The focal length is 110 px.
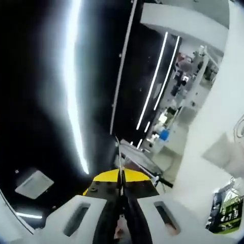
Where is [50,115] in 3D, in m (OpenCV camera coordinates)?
(-1.445, -0.131, 1.836)

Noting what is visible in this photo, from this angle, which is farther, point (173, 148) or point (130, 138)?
point (130, 138)

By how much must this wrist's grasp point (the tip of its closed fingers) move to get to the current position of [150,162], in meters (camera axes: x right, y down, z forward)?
(0.182, 0.220, 0.545)

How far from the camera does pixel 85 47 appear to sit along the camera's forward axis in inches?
69.28

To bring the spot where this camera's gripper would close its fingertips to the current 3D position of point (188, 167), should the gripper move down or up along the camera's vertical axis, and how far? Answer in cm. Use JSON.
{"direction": "down", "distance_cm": 21.7}

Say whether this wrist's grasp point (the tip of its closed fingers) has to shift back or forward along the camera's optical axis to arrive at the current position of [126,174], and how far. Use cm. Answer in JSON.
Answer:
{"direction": "back", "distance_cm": 3.2}

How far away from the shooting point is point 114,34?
2097 millimetres

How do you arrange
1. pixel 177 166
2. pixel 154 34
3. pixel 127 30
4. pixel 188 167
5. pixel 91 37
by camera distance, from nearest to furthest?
pixel 188 167 → pixel 91 37 → pixel 127 30 → pixel 177 166 → pixel 154 34

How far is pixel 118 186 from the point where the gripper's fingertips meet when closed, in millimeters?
54

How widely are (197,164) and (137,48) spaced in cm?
373.8

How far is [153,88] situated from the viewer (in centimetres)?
448.6

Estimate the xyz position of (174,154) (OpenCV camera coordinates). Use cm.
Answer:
(165.3, 102.9, 299.0)

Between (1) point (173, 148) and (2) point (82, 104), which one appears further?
(1) point (173, 148)

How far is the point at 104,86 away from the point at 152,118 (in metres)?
3.232

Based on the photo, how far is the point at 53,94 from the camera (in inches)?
66.11

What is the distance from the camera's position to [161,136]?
302.4 centimetres

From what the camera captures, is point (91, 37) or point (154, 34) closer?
point (91, 37)

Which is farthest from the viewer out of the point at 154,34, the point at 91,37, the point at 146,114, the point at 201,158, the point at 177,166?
the point at 146,114

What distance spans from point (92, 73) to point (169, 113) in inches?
148.05

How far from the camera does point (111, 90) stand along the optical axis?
2.924m

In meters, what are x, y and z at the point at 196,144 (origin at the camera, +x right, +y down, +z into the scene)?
(0.516, 0.157, 0.612)

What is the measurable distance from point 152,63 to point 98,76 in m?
2.600

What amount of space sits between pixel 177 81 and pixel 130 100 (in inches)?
88.37

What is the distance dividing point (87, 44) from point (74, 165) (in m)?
3.158

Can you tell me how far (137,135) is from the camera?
214.25 inches

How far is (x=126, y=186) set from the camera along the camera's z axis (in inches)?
2.93

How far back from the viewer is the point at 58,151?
7.550 ft
